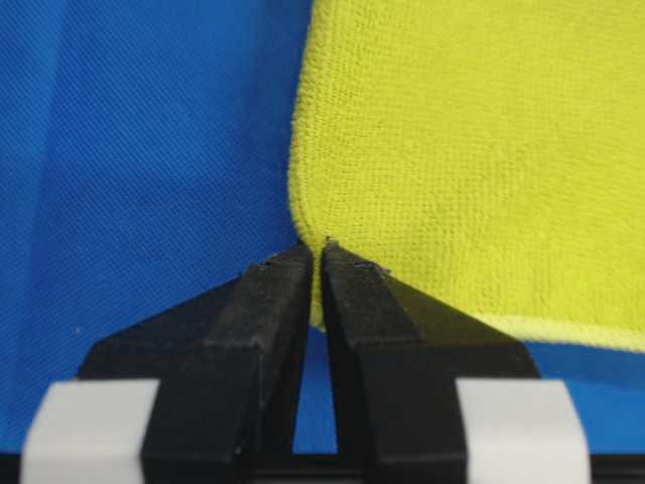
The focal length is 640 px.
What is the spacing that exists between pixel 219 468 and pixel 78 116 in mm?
142

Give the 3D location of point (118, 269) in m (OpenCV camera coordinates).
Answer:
(-0.054, 0.009, 0.180)

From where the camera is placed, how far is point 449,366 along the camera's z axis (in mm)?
81

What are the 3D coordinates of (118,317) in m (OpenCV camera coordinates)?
(-0.054, 0.022, 0.180)

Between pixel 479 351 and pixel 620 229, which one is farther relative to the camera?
pixel 620 229

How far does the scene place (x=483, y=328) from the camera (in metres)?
0.10

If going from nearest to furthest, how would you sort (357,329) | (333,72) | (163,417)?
(163,417) < (357,329) < (333,72)

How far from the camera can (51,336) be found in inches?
7.13

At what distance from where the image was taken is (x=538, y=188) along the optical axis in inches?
6.73

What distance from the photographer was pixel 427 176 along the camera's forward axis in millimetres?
169

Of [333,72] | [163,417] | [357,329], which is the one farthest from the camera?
[333,72]

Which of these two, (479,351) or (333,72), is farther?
(333,72)

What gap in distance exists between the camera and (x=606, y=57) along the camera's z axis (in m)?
0.17

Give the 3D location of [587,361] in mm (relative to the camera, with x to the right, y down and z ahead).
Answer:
(78, 35, 182)

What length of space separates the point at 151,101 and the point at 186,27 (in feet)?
0.07

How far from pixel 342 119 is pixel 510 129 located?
4.6cm

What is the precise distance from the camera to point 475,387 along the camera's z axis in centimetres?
7.4

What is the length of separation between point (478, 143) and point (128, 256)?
0.331 ft

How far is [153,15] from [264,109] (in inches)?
1.63

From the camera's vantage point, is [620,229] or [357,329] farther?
[620,229]

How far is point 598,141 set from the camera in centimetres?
17.4

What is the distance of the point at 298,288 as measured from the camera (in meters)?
0.12

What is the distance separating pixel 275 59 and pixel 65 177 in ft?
0.23
